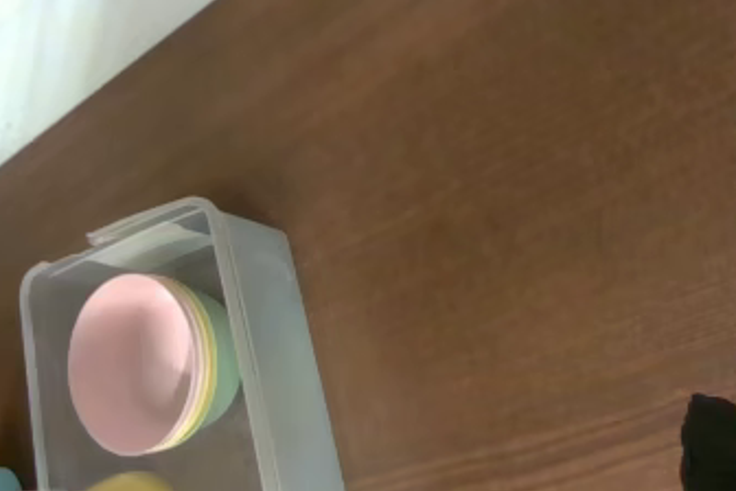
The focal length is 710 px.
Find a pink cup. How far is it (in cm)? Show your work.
Pixel: (134, 362)
Edges: (134, 275), (134, 454)
Size in pixels = 454 − 275 = 179 px
True size ≈ 11.9 cm
Depth = focal length × true size ÷ size in pixels = 710 × 11.9 ÷ 179 = 47.2 cm
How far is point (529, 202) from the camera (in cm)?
42.6
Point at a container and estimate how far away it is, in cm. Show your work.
Pixel: (228, 476)
Edges: (34, 441), (318, 377)
Size in pixels = √((318 − 34)² + (441 − 377)²) = 291 px
True size ≈ 20.2 cm
Depth = focal length × true size ÷ size in pixels = 710 × 20.2 ÷ 291 = 49.3 cm
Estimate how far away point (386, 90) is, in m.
0.49
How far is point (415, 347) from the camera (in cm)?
45.0
